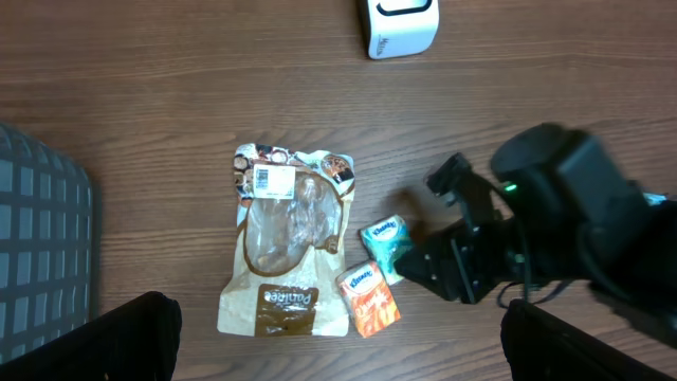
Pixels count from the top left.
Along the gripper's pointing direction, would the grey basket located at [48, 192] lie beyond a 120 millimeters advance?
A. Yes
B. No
A
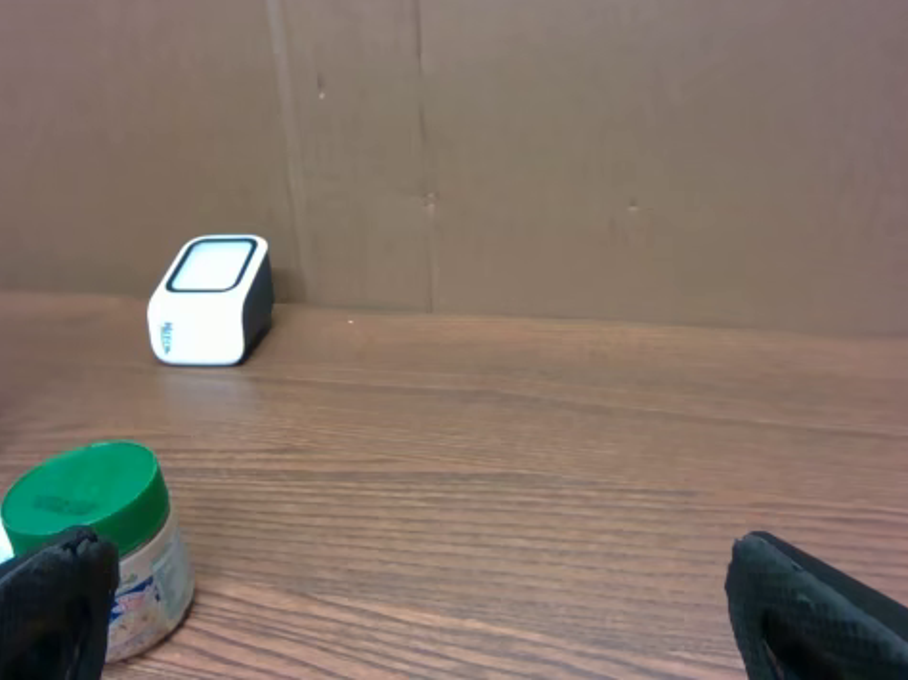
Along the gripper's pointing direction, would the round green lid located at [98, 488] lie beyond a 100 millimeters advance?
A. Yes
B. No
A
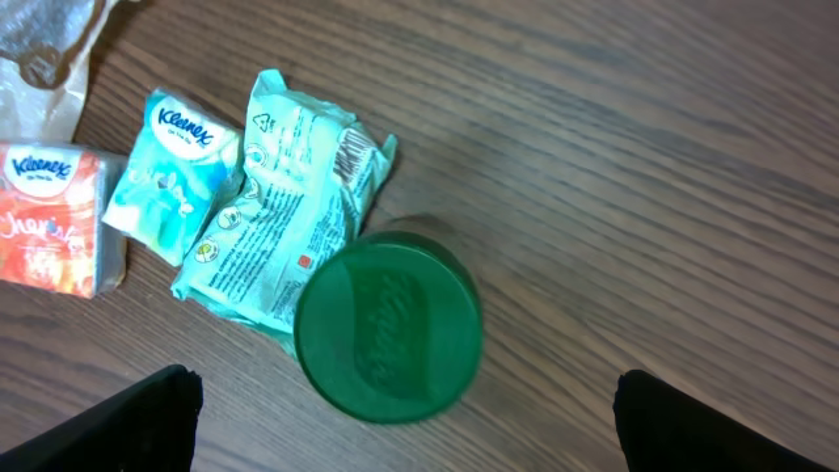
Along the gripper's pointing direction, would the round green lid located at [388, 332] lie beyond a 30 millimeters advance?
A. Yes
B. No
A
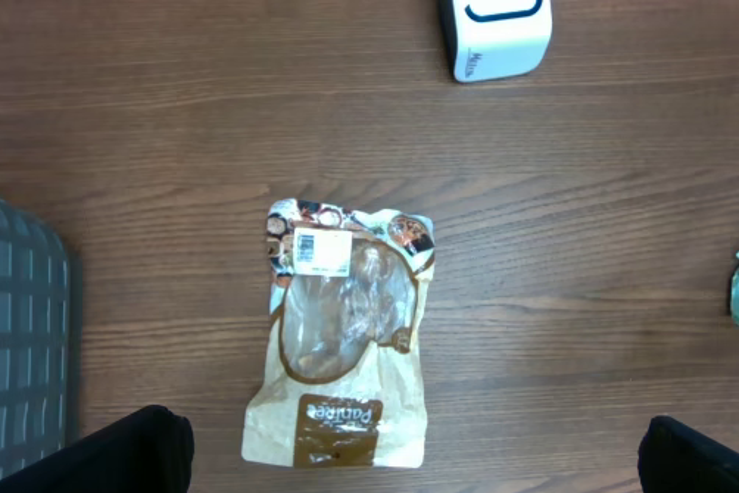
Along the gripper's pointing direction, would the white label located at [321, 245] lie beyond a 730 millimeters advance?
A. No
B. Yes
A
